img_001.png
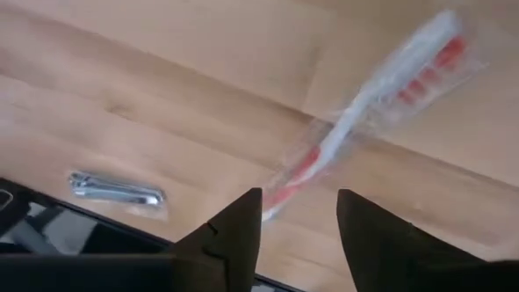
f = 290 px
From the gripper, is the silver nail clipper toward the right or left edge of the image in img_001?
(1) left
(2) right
(1) left
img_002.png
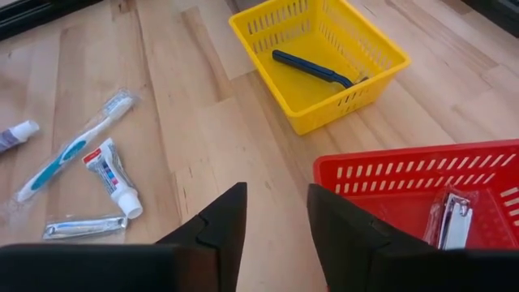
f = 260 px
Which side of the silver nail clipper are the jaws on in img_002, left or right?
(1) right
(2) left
(2) left
